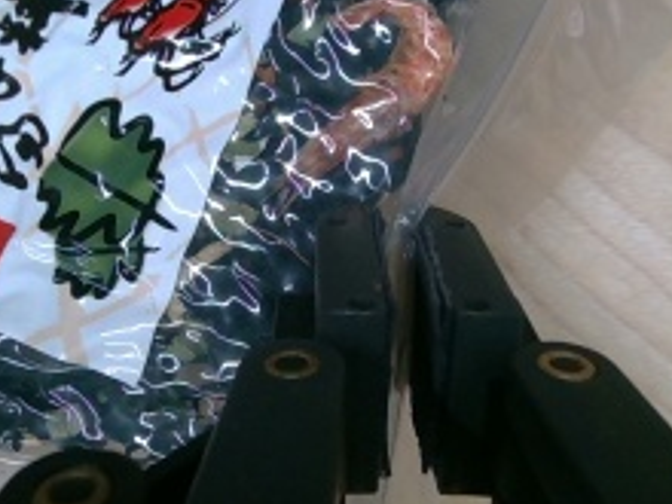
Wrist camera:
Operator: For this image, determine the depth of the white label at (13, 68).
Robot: Roughly 120mm.
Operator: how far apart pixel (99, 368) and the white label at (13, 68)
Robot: approx 57mm
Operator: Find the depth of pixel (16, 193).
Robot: Close to 118mm.
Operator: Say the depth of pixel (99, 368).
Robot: 114mm or so.
